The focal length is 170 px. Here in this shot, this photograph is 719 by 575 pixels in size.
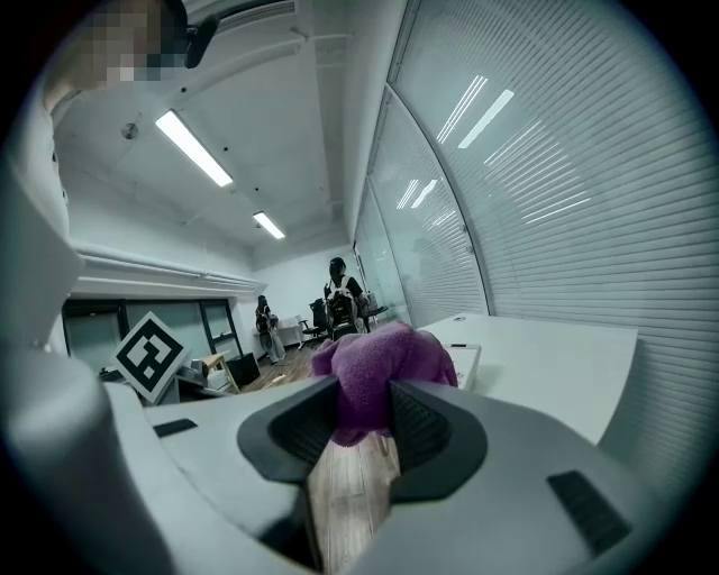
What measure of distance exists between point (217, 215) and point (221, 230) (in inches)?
25.11

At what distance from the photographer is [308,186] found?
10.526ft

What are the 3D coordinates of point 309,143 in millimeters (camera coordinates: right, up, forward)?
(-827, 2369, 2144)

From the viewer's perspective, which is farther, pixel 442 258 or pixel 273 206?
pixel 273 206

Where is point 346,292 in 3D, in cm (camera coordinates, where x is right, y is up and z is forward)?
(-16.4, -1.6, 188.2)

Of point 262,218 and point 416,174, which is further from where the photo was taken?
point 262,218

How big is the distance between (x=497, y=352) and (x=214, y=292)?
12.965 ft

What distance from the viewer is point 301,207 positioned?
3848 mm

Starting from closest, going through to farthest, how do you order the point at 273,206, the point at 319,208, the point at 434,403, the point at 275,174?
the point at 434,403
the point at 275,174
the point at 273,206
the point at 319,208

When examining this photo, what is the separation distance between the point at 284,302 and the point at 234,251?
6.342 feet

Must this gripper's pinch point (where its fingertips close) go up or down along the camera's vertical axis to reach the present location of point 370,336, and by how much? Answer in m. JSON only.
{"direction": "up", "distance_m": 0.023}

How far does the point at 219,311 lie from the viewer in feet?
10.537

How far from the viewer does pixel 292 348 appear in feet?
14.124

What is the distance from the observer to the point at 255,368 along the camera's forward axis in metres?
2.763

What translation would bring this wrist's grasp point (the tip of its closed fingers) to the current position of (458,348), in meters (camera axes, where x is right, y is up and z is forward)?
(0.242, -0.086, 0.258)

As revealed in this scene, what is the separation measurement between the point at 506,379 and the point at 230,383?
3.768 m

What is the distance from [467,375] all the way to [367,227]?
8.468ft

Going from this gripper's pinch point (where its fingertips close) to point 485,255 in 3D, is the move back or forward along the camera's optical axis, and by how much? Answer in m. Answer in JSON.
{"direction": "forward", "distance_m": 0.547}

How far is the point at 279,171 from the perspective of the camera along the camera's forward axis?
98.65 inches

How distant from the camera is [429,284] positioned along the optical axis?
1.218 m

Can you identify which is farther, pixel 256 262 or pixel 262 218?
pixel 256 262

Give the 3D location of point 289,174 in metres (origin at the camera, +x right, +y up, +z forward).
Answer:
(-1.348, 2.186, 2.675)

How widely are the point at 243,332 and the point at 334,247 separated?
3.292 m

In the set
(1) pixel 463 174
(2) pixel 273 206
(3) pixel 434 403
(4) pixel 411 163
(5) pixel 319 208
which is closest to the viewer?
(3) pixel 434 403

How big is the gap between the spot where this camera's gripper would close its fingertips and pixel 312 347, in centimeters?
428.2

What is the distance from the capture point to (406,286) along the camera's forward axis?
66.88 inches

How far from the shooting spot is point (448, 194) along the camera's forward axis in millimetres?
728
